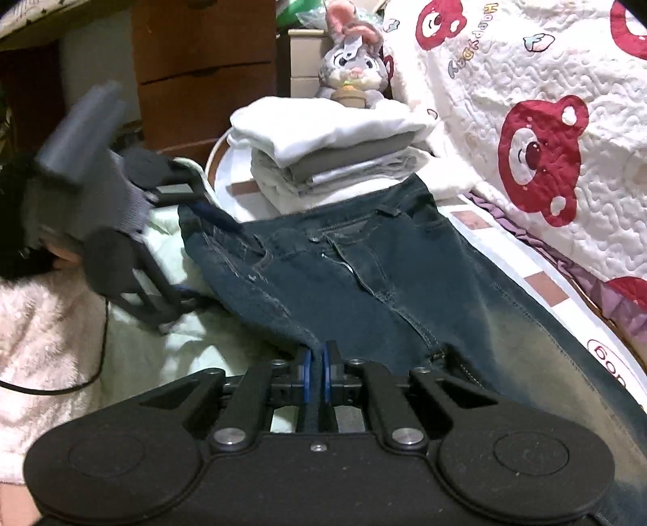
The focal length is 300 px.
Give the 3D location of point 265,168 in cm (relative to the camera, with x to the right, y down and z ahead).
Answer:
(-8.6, -19.1, 48.9)

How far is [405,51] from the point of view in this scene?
638 mm

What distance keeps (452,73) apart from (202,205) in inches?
25.93

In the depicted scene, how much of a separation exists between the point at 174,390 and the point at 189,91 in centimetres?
72.9

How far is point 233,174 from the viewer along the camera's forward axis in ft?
1.83

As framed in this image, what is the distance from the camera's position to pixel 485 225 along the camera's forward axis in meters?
0.51

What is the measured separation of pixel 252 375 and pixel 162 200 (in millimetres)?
183

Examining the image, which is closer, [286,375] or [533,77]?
[286,375]

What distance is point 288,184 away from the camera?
446 mm

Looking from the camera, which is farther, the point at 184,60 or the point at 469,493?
the point at 184,60

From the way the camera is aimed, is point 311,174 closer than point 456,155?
Yes

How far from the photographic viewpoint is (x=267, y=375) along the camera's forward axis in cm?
9.1

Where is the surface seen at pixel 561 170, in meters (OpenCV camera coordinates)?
(0.405, -0.183, 0.358)

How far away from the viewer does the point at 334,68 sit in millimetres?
675

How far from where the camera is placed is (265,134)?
409 mm

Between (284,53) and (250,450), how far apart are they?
974mm

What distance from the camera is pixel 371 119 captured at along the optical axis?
422 millimetres

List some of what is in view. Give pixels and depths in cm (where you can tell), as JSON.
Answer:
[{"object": "black cable", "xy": [100, 370]}, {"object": "plush rabbit", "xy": [351, 69], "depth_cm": 66.3}]
